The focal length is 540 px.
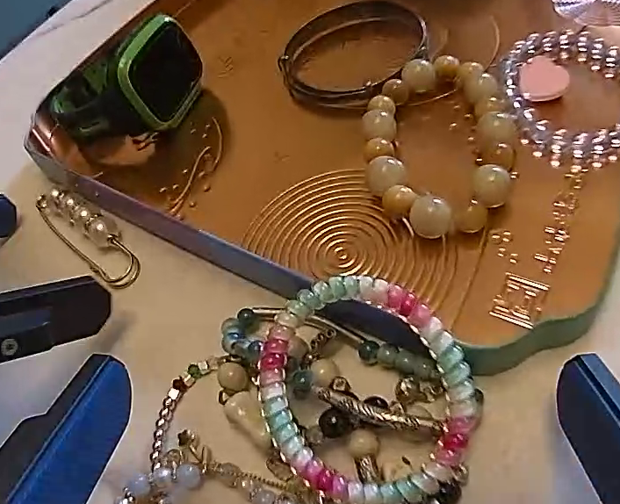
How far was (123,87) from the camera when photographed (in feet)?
0.67

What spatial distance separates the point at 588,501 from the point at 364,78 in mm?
173

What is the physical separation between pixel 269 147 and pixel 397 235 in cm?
6.7

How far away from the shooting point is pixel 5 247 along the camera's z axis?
0.703 ft

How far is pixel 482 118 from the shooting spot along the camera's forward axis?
0.17 m

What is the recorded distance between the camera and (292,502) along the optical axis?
12.5cm

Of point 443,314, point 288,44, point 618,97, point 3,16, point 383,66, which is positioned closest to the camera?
point 443,314

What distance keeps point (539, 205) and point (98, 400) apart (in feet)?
0.43

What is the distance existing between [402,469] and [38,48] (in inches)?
14.26

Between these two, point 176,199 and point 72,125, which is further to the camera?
point 72,125

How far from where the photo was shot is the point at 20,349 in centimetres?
13.4

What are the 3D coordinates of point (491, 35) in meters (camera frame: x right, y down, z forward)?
(0.077, -0.091, 0.207)

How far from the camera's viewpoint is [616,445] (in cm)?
8.2

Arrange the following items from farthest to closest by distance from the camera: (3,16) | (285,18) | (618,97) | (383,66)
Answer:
(3,16), (285,18), (383,66), (618,97)

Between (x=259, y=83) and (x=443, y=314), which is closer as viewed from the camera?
(x=443, y=314)

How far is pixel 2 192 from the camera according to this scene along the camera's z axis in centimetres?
24.0

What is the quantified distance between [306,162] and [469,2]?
11.7cm

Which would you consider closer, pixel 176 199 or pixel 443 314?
pixel 443 314

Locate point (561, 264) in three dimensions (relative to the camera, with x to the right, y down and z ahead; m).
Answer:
(0.071, 0.005, 0.142)

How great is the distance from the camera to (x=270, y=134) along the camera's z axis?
20.6cm

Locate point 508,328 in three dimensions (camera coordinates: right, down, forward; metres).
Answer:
(0.053, 0.021, 0.137)

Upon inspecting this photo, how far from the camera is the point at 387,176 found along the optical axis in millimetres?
166

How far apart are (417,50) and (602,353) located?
143 millimetres
